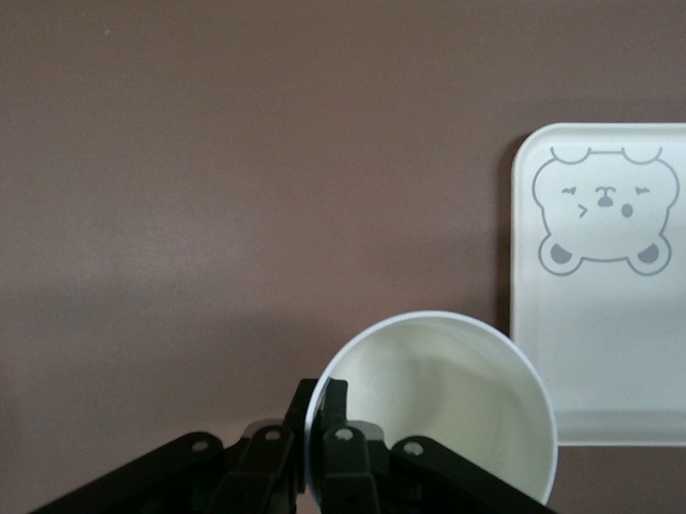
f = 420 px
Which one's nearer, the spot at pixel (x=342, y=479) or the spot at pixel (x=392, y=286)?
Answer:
The spot at pixel (x=342, y=479) is closest.
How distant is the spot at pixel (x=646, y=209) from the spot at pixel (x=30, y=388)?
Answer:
~18.2 inches
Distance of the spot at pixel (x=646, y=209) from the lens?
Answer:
It's about 11.4 inches away.
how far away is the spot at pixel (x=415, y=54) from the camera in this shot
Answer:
The spot at pixel (x=415, y=54) sits about 11.5 inches away.
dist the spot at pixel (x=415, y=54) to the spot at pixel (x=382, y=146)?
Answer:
That's roughly 2.7 inches.
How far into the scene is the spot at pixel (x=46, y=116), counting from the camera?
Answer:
11.7 inches, roughly.
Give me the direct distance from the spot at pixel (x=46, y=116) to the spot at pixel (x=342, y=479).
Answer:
My estimate is 13.2 inches.
